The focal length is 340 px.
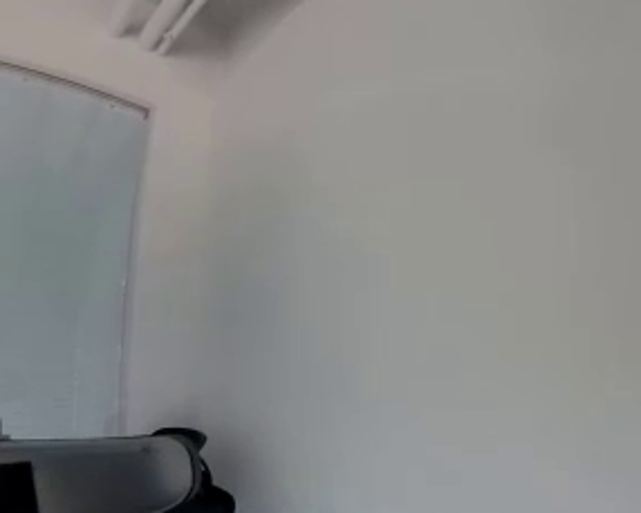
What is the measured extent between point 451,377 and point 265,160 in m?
0.959

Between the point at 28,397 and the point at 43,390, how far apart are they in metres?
0.058

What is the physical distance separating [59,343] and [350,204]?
102.9 centimetres

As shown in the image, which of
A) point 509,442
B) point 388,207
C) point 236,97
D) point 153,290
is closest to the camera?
point 509,442

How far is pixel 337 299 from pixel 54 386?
96.6cm

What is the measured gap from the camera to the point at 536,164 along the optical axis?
2.066ft

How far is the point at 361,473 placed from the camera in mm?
681

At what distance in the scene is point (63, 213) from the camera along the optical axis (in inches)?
40.96

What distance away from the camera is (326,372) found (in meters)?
0.834

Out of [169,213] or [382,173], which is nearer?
[382,173]

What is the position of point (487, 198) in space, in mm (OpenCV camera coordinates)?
(329, -124, 681)

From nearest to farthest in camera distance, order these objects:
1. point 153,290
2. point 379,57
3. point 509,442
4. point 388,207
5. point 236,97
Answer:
point 509,442 < point 388,207 < point 379,57 < point 153,290 < point 236,97

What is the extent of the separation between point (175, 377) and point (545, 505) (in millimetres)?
1227

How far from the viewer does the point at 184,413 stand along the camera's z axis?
1160 millimetres

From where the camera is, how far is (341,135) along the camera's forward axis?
1.006 m

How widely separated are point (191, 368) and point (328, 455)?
29.07 inches

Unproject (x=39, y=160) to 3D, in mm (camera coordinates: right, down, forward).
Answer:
(-992, -426, 1017)

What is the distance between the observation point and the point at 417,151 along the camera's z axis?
32.31 inches

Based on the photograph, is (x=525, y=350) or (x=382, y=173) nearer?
(x=525, y=350)

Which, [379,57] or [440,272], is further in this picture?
[379,57]

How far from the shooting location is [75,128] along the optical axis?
1.153 meters

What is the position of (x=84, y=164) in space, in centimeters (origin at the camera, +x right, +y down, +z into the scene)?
(-88.1, -40.9, 114.7)

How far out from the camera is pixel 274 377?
0.956m
